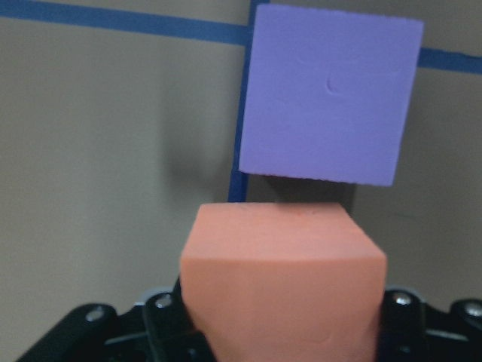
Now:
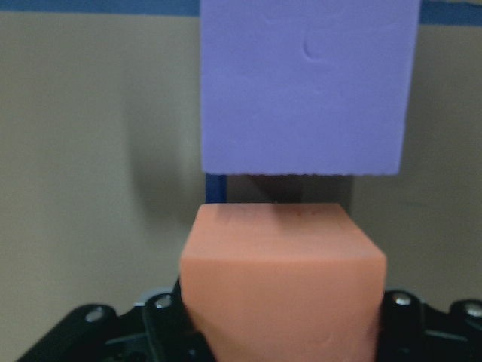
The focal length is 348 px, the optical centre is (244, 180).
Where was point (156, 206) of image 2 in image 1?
[186, 197]
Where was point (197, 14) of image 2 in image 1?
[237, 42]
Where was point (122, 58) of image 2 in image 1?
[171, 72]
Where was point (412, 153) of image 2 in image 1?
[405, 172]
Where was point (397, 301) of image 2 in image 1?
on the gripper
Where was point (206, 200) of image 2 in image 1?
[229, 196]
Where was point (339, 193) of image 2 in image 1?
[341, 200]
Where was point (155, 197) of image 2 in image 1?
[186, 189]
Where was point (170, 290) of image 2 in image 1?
on the gripper
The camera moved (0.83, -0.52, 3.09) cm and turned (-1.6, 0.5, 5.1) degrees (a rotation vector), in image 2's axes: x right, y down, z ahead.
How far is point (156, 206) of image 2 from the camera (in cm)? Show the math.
Same point in image 1: (186, 197)
Lens distortion: small
Corrected for the turn = (186, 197) rotated by (1.6, -0.5, -5.1) degrees = (184, 193)
Disparity in x = 184 - 156 = 28 px
Pixels from centre = 184 - 244 = -60 px
Depth = (focal length · move right - pixels from centre · move ahead) / disparity = (348 · 0.83 - (-60) · 3.09) / 28 = (288.84 - (-185.4)) / 28 = 474.24 / 28 = 16.9 cm
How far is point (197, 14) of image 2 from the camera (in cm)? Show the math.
Same point in image 1: (237, 42)
Lens distortion: small
Corrected for the turn = (237, 42) rotated by (1.6, -0.5, -5.1) degrees = (221, 32)
Disparity in x = 221 - 197 = 24 px
Pixels from centre = 221 - 244 = -23 px
Depth = (focal length · move right - pixels from centre · move ahead) / disparity = (348 · 0.83 - (-23) · 3.09) / 24 = (288.84 - (-71.07)) / 24 = 359.91 / 24 = 15.0 cm
